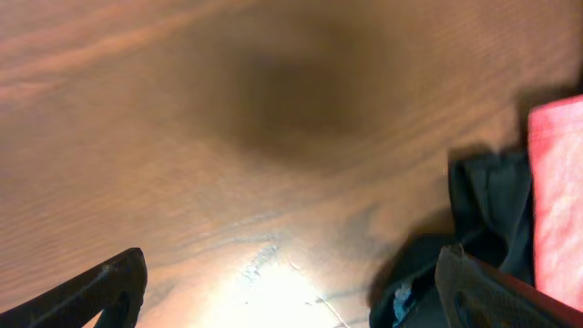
* **TCP delta to the red garment at column 556, row 119:** Right by 18 centimeters / up by 1 centimeter / forward by 13 centimeters.
* **the dark cloth at column 490, row 178 lateral offset from the jaws:** Right by 14 centimeters.
* **gripper advance needed to reach the dark cloth at column 490, row 178:** 11 centimeters.
